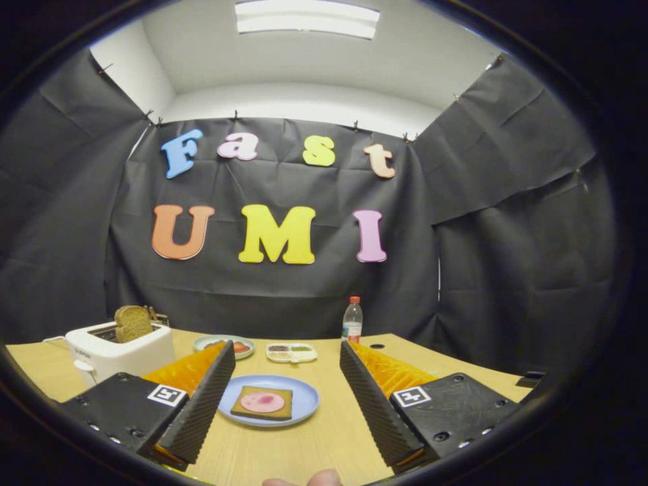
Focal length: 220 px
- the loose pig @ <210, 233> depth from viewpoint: not in view
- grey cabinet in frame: NO
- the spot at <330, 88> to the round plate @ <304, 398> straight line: 217.5 cm
